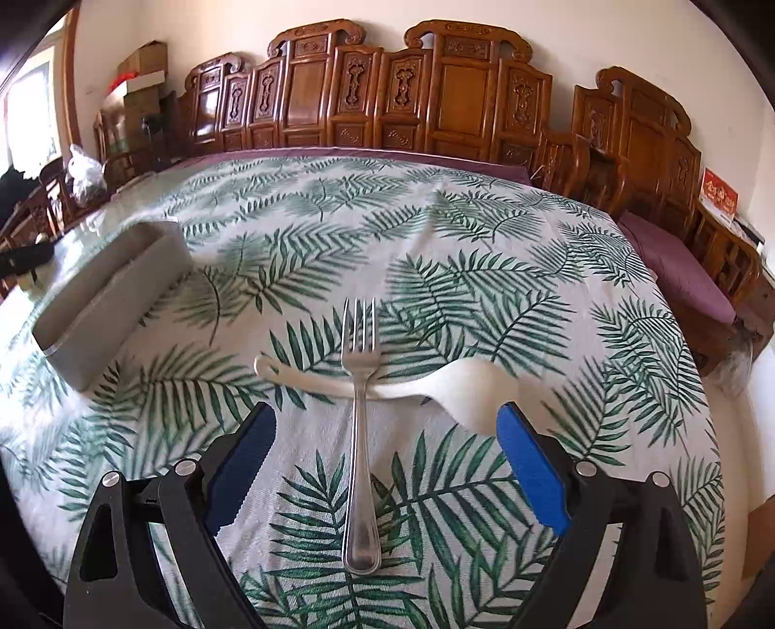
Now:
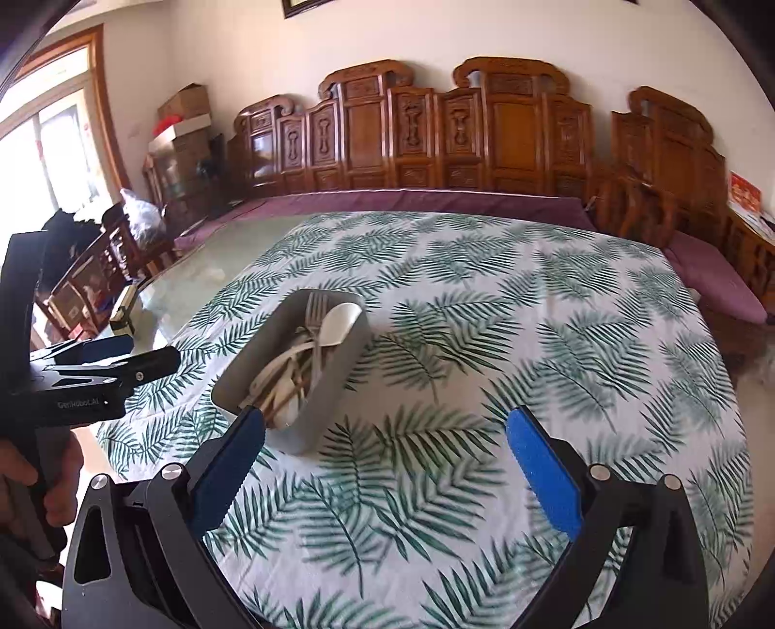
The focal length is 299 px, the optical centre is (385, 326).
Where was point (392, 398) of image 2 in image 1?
[171, 336]
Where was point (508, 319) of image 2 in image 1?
[353, 252]
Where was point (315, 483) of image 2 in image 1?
[80, 424]
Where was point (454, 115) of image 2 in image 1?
[399, 75]
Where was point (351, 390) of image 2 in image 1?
[142, 326]
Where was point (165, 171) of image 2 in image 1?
[113, 128]
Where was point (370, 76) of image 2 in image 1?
[321, 34]
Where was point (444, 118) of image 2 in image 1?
[389, 78]
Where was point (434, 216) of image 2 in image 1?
[335, 159]
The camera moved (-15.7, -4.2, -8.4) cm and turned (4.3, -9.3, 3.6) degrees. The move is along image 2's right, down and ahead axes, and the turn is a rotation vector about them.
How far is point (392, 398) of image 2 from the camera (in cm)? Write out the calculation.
Match in image 1: (171, 336)
Lens distortion: too large to triangulate
Estimated depth ≈ 32.1 cm
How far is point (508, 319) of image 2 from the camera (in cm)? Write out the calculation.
Match in image 1: (353, 252)
Lens distortion: too large to triangulate
Estimated depth ≈ 38.9 cm
